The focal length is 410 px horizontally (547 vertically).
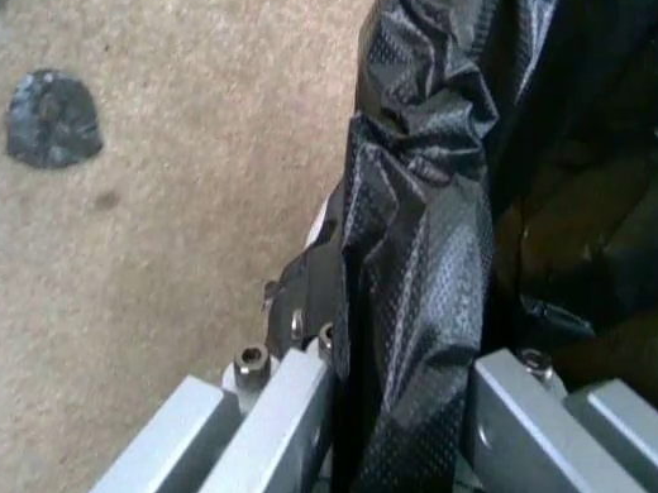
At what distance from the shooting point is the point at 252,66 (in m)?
0.405

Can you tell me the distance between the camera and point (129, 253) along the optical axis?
1.095ft

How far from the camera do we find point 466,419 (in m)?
0.089

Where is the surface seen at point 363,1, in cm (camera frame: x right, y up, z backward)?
(4.1, 21.5, -47.5)

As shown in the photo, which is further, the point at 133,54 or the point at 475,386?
the point at 133,54

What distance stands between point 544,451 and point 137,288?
32.8 cm

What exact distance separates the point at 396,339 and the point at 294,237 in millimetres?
319

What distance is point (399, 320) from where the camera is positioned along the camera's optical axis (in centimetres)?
8.3

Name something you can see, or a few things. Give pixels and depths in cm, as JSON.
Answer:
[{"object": "bag", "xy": [432, 245], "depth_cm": 8.4}]

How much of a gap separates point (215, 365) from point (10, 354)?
0.146 m

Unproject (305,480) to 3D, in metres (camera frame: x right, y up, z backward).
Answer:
(-0.005, -0.034, -0.080)

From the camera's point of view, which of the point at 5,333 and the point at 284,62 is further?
the point at 284,62

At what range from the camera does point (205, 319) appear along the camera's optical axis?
13.83 inches

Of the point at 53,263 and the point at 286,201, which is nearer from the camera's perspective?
the point at 53,263

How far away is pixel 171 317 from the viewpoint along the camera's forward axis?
0.340 metres

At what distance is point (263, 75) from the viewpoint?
0.408 m

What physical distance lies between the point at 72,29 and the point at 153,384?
233 millimetres

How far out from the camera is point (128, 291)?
0.329 m
